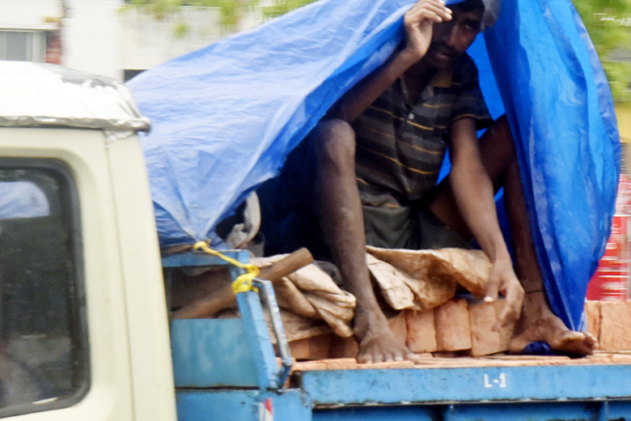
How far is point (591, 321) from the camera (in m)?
7.18
